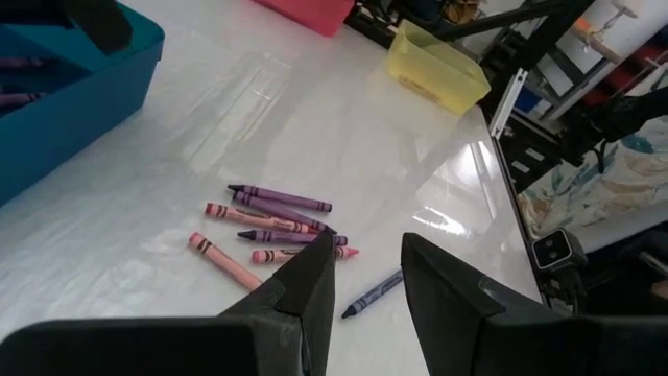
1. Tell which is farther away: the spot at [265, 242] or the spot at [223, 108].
the spot at [223, 108]
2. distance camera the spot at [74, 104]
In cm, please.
approximately 19.9 centimetres
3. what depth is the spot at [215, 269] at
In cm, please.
approximately 22.7 centimetres
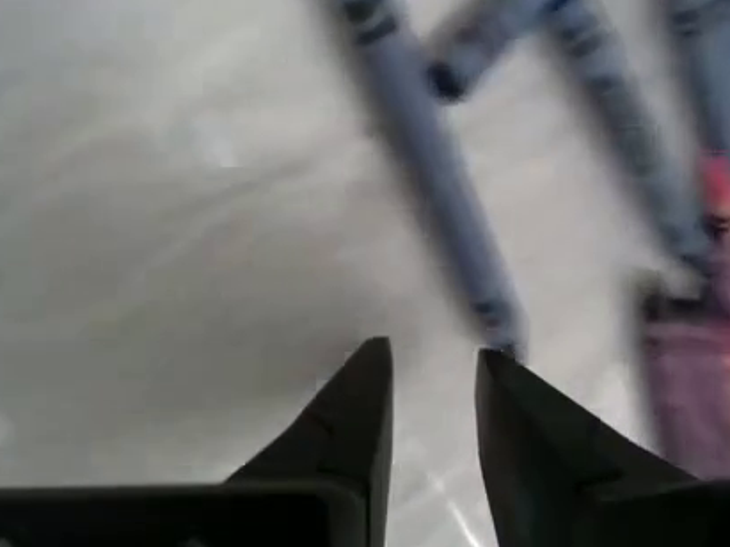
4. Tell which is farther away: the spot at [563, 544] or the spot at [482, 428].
the spot at [482, 428]
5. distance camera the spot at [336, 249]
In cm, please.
approximately 8.8 centimetres
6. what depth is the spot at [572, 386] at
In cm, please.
approximately 14.6 centimetres
